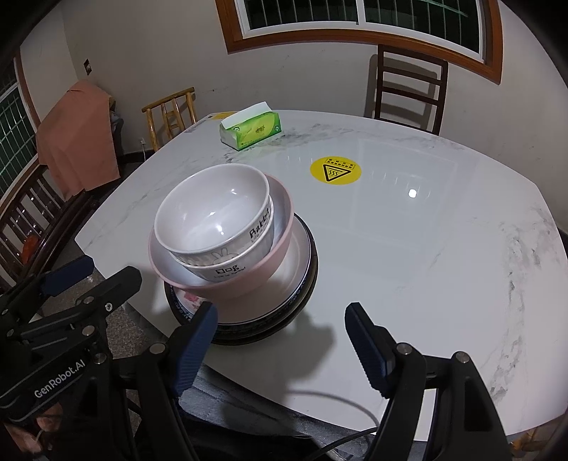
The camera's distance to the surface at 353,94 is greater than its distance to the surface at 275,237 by 71 centimeters.
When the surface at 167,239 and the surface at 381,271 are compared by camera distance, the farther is the surface at 381,271.
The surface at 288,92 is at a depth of 103 centimeters.
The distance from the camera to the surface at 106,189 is 178 centimeters.
